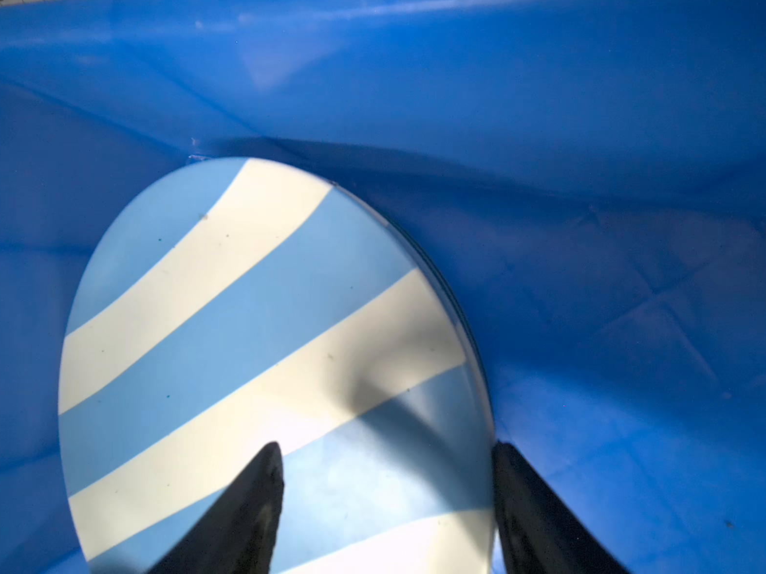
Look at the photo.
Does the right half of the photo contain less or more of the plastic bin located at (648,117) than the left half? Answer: more
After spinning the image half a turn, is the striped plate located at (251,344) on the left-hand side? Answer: no
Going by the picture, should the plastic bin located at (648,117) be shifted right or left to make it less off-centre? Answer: left
